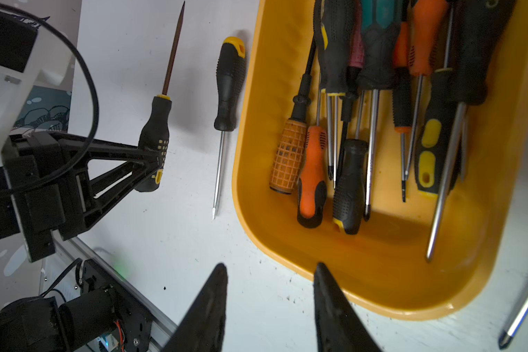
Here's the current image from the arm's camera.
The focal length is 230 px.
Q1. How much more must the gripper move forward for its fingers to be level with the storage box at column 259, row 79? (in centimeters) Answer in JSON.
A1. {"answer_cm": 13.2}

